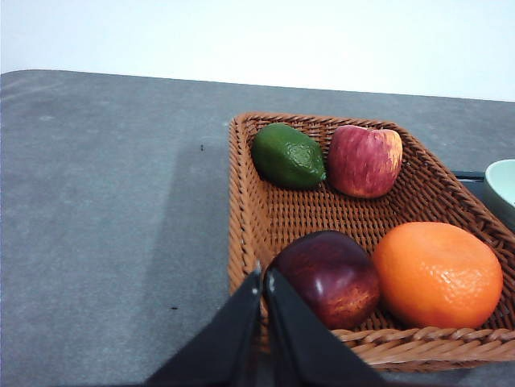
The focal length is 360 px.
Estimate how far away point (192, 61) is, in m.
0.676
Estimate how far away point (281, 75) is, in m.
0.705
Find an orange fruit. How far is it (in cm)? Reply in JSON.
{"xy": [437, 274], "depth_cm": 21.2}
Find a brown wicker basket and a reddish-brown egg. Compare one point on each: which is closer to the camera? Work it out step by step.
Brown wicker basket: pixel (249, 211), depth ≈ 24.8 cm
Reddish-brown egg: pixel (325, 278), depth ≈ 19.9 cm
Depths: 19.9 < 24.8
Answer: reddish-brown egg
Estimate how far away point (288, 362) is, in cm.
7.8
